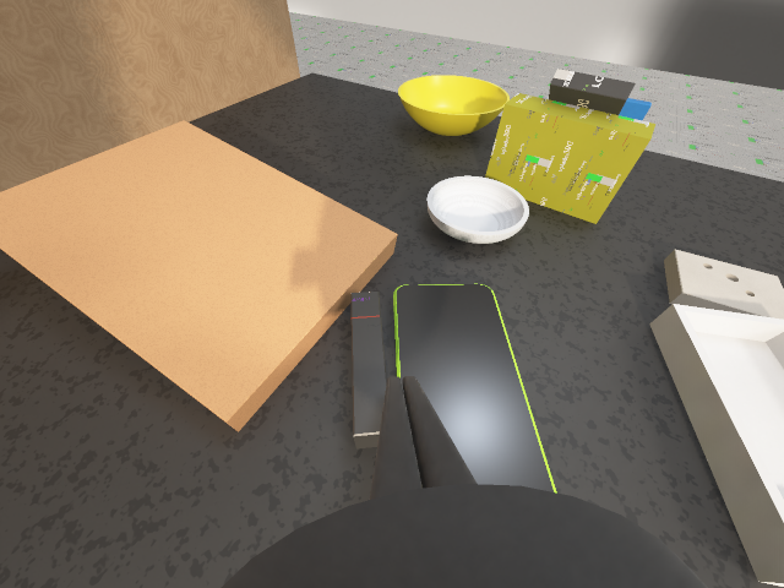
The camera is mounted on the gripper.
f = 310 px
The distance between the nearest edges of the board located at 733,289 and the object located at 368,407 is 22.2 centimeters.
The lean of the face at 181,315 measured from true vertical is 82°.
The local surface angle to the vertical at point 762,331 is 0°.
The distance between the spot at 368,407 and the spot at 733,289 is 28.1 centimeters.
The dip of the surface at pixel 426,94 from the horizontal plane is 51°.
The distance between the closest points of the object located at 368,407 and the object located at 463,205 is 9.0 centimeters.
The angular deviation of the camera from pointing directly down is 40°.
